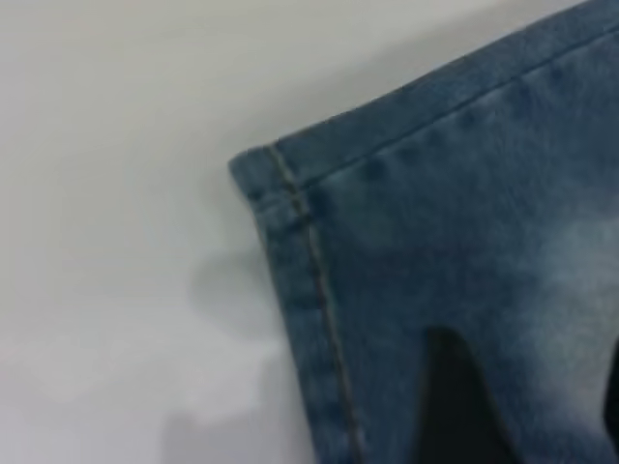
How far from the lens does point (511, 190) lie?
0.224 metres

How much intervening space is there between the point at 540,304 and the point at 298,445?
10.1cm

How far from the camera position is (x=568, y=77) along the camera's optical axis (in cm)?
23.2

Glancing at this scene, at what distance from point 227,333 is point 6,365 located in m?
0.079

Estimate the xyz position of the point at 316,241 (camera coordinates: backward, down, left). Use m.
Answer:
(-0.221, 0.001, 0.000)

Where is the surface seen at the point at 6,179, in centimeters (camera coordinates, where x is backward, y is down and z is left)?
(-22.6, -2.3, 11.7)

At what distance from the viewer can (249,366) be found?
0.709 ft

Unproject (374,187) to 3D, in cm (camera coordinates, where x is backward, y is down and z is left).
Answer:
(-22.3, -2.0, -2.2)

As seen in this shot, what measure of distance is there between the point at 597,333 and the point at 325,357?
0.098 m

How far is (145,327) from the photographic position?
218 mm

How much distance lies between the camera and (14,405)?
8.32 inches

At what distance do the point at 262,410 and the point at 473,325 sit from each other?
82 mm

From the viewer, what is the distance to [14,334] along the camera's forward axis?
8.50 inches

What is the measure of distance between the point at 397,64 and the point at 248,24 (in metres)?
0.063

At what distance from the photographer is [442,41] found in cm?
24.3

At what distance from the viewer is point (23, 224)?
0.223m

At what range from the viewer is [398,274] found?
218 millimetres

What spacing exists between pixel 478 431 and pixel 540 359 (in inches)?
5.44
